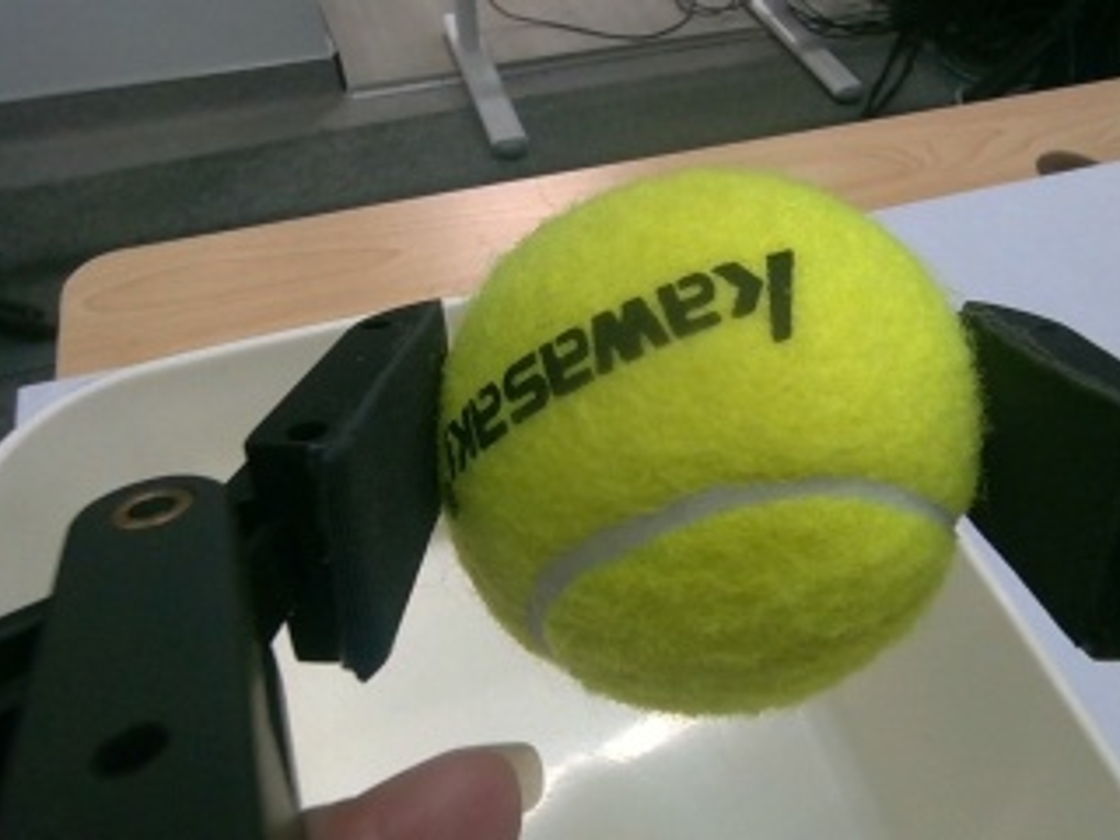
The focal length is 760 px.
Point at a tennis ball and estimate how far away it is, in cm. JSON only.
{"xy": [708, 411], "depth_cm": 7.8}
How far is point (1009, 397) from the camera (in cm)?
9.6
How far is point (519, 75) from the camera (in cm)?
172.8
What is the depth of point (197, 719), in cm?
5.2
